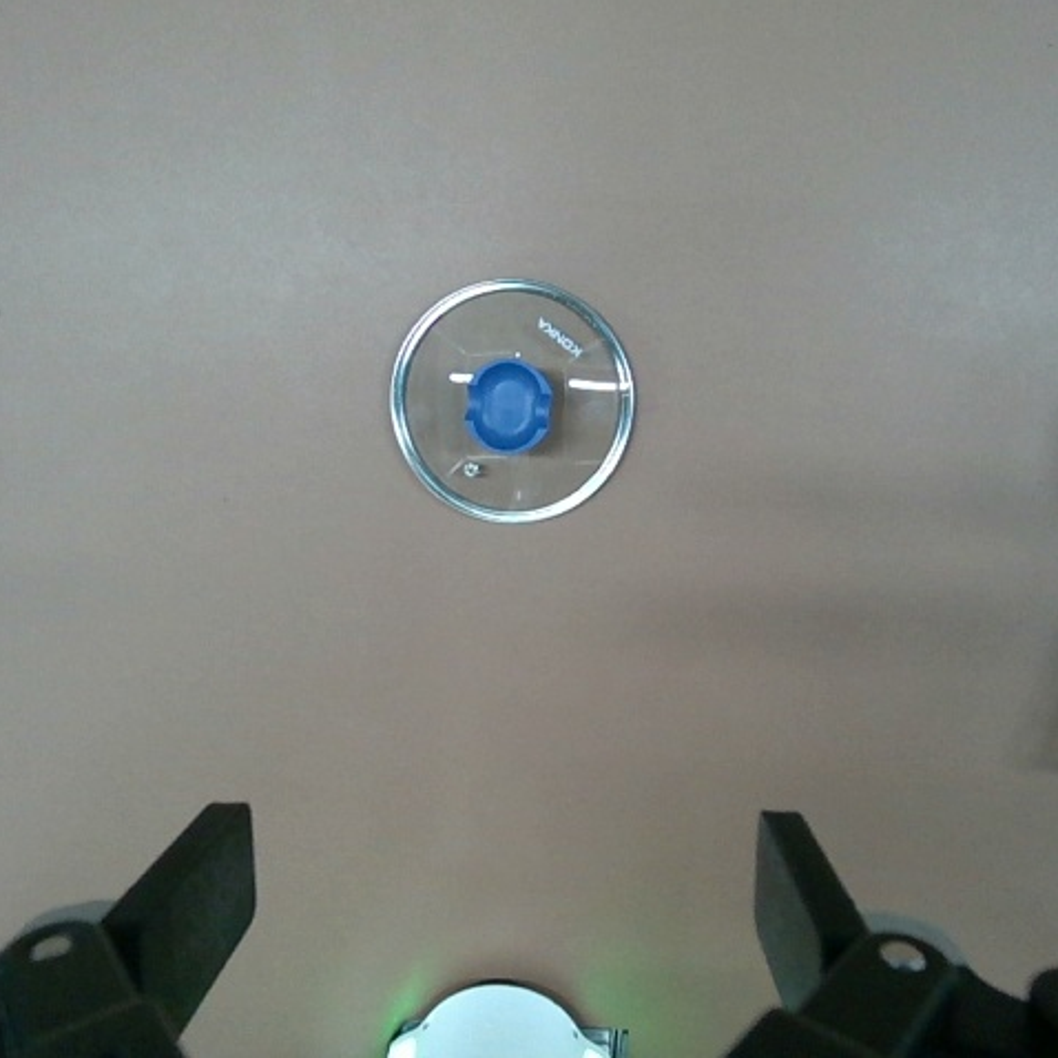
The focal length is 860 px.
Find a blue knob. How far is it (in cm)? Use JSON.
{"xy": [512, 395], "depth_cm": 55.9}
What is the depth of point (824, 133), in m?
0.576
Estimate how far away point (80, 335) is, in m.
0.612
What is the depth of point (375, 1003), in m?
0.728
